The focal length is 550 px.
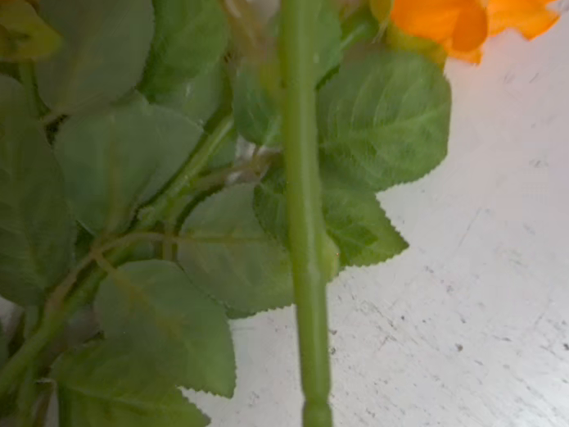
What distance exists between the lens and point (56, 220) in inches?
6.69

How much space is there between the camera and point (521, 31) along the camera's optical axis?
18.1cm

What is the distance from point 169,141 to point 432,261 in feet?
0.319

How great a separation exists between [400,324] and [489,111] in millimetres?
79

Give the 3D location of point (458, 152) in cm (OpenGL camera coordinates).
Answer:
(6.4, 2.0, -19.6)

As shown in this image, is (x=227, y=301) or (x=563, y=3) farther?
(x=563, y=3)

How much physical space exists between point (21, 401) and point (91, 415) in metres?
0.027

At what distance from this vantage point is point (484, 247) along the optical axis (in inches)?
7.53

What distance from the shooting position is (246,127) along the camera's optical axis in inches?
7.27

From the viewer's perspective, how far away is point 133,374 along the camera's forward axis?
0.549 ft

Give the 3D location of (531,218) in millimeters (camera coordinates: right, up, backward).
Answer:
(89, -2, -192)

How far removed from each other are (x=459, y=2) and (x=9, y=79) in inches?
5.72

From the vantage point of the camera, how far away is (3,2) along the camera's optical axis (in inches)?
7.26

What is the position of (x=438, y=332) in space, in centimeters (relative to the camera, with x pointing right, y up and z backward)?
(5.5, -3.9, -18.9)

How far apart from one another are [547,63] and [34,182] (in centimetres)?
17.9

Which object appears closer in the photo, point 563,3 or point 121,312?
point 121,312

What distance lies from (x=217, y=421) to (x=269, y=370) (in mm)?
24

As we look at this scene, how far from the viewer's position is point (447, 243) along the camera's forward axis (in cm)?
19.2

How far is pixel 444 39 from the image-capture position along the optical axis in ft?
0.566

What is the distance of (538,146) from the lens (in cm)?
19.5

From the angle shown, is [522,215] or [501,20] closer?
[501,20]
